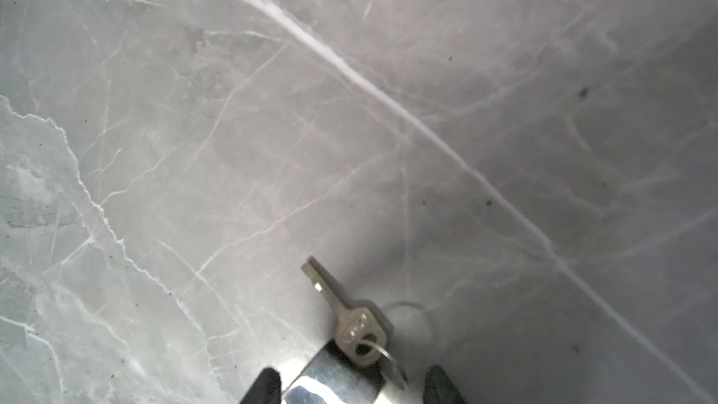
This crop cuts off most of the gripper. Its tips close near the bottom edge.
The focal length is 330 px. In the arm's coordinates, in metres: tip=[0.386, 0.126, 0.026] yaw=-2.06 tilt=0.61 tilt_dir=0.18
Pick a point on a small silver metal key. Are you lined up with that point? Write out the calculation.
Small silver metal key: pixel (358, 326)
Where the gripper would land if it went straight down: (357, 369)
Offset right in the image ≈ 0.000 m
Offset up in the image ≈ 0.013 m
Image right, in the arm's axes = (cos(yaw), sin(yaw)) = (cos(-2.06), sin(-2.06)) = (-0.470, -0.883)
Image up, in the arm's axes = (-sin(yaw), cos(yaw)) = (0.883, -0.470)
Move = offset right × image right + offset up × image up = 0.000 × (-0.470, -0.883) + 0.013 × (0.883, -0.470) = (0.011, -0.006) m
New position = tip + move = (0.386, 0.126) + (0.011, -0.006) = (0.397, 0.120) m
Distance to move = √(0.011² + (-0.006)²) = 0.013 m
Lined up (within 0.02 m)? 0.013 < 0.02, so yes
